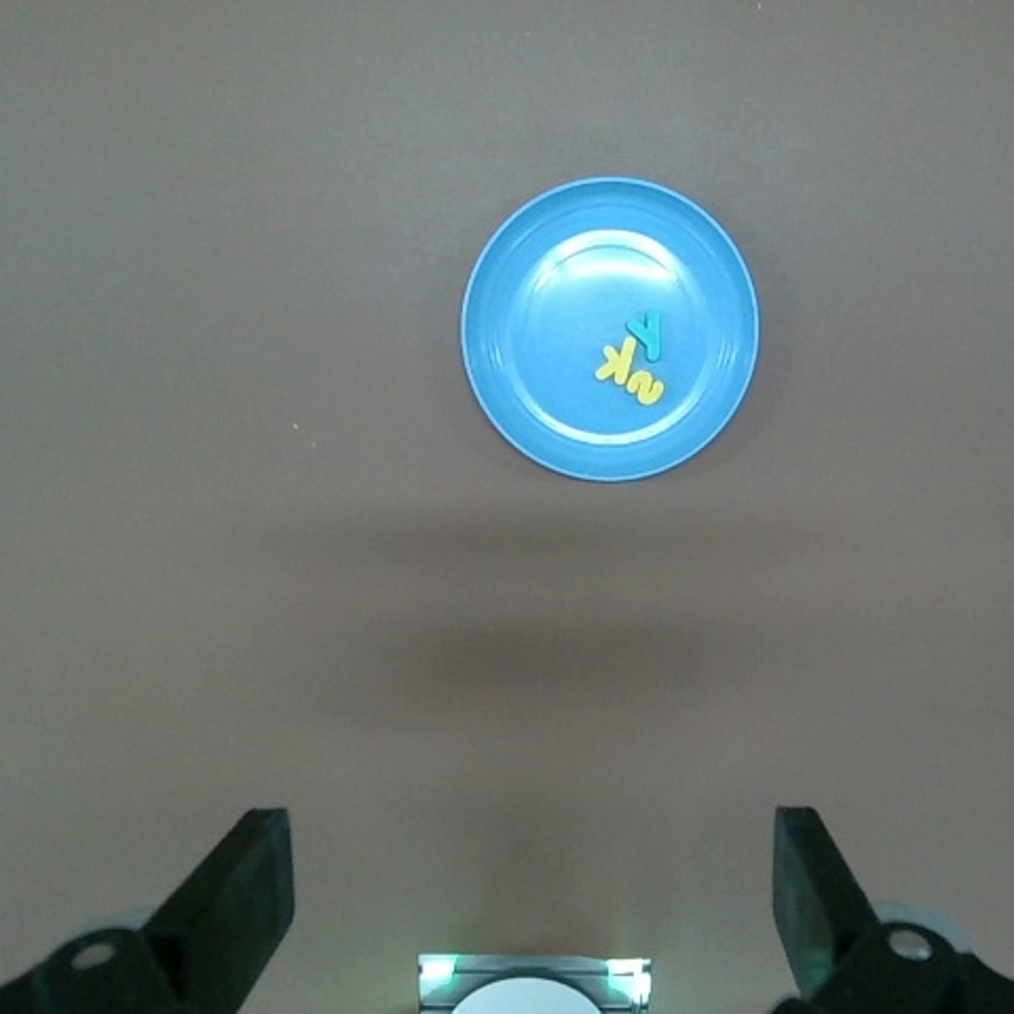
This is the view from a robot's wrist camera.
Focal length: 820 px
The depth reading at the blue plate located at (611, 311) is 0.557 m.
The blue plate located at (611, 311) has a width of 0.196 m.
